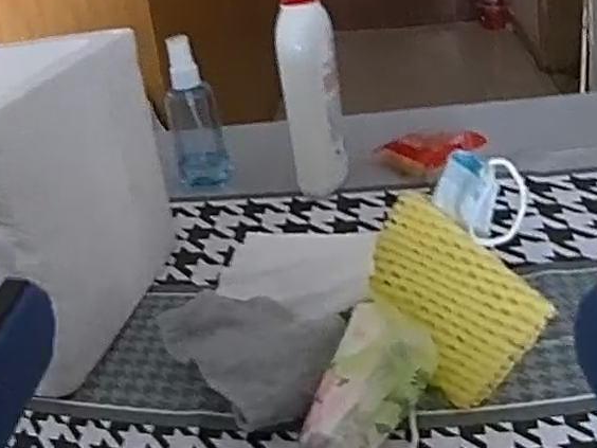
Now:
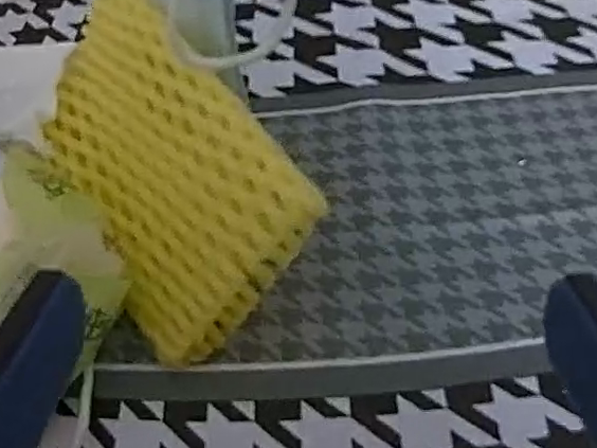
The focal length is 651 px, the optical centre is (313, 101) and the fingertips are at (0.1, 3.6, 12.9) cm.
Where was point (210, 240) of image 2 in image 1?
[490, 332]
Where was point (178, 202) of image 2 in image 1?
[467, 315]
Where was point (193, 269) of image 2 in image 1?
[479, 349]
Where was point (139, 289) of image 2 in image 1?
[441, 367]
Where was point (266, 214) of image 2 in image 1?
[525, 316]
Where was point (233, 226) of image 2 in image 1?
[505, 323]
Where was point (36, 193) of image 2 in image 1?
[390, 309]
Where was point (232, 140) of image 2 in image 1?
[501, 280]
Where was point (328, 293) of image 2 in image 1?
[543, 369]
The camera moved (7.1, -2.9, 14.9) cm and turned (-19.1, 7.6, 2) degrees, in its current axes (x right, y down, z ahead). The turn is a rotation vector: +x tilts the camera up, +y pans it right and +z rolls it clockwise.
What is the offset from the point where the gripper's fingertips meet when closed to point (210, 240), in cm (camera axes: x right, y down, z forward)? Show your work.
In image 1: (490, 332)
Lens distortion: too large to triangulate
Depth ≈ 16.0 cm
Right of the camera = (x - centre x) * depth / focal length = (210 - 313) * 16.0 / 651 = -2.5 cm
Down from the camera = (y - centre y) * depth / focal length = (240 - 101) * 16.0 / 651 = 3.4 cm
From the fingertips = (right, down, depth) - fingertips = (-2.5, 3.4, 16.0) - (0.1, 3.6, 12.9) = (-2.6, -0.2, 3.1) cm
Between the fingers? no
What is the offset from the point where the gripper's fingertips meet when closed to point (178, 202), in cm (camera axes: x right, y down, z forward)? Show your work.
In image 1: (467, 315)
Lens distortion: too large to triangulate
Depth ≈ 16.7 cm
Right of the camera ≈ -3.6 cm
Down from the camera ≈ 2.7 cm
From the fingertips = (right, down, depth) - fingertips = (-3.6, 2.7, 16.7) - (0.1, 3.6, 12.9) = (-3.7, -0.9, 3.8) cm
Between the fingers? no
